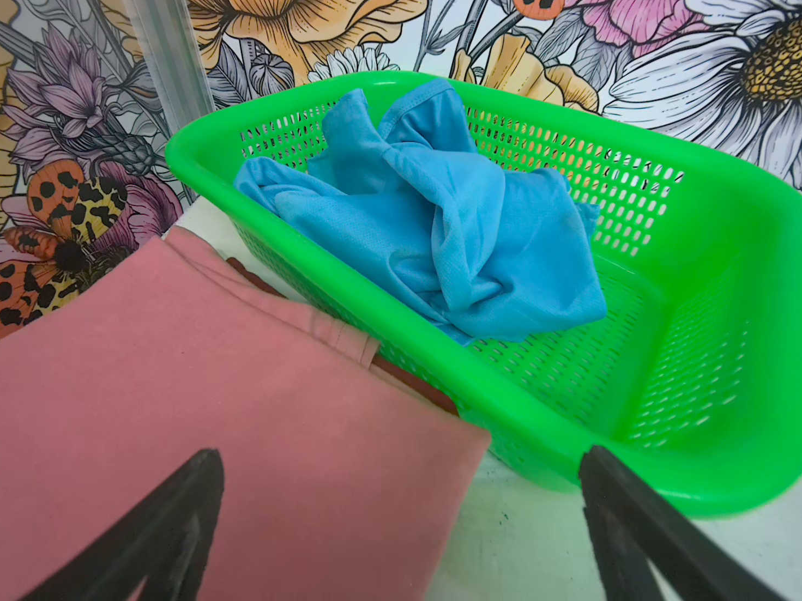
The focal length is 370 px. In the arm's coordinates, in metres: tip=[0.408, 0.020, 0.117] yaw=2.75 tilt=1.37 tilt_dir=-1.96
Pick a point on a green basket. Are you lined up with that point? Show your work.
Green basket: pixel (686, 381)
Going straight down, the gripper lands at: (398, 544)
Gap right in the picture ≈ 0.140 m
Gap up in the picture ≈ 0.062 m
Picture right, in the arm's axes = (cos(yaw), sin(yaw)) = (cos(2.75), sin(2.75)) = (-0.924, 0.382)
Picture up, in the arm's axes = (-sin(yaw), cos(yaw)) = (-0.382, -0.924)
Move = gap right × picture right + gap up × picture up = 0.140 × (-0.924, 0.382) + 0.062 × (-0.382, -0.924) = (-0.153, -0.004) m
Goal = tip + move = (0.408, 0.020) + (-0.153, -0.004) = (0.255, 0.016) m
Length of the move = √((-0.153)² + (-0.004)²) = 0.153 m
Lined up (within 0.02 m)? 0.153 ≥ 0.02, so no
